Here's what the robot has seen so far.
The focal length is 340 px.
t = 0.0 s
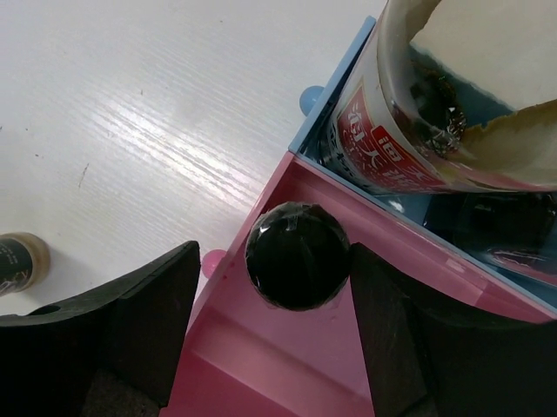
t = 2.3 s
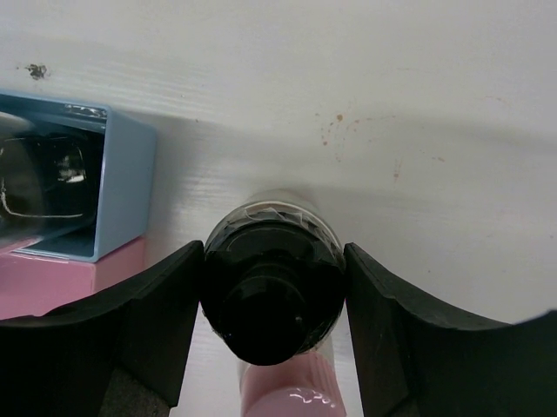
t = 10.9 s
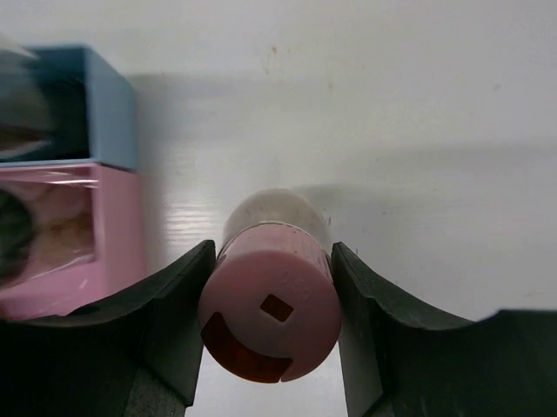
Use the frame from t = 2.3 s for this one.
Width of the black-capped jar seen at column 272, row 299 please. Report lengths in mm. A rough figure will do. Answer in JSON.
{"estimate_mm": 52}

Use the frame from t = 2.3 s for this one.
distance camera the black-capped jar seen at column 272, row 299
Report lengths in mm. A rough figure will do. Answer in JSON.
{"estimate_mm": 101}

